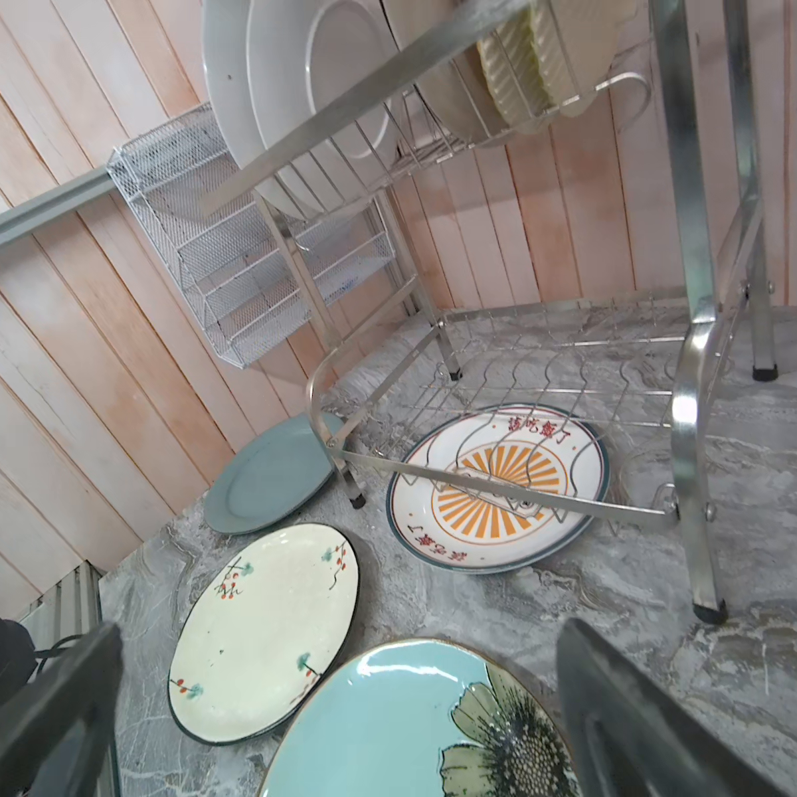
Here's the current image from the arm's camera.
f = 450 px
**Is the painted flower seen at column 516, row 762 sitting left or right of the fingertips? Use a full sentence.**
To line up with the painted flower seen at column 516, row 762, the gripper must shift right.

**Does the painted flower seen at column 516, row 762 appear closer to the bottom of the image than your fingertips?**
Yes.

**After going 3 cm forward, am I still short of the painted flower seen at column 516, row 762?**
Yes.

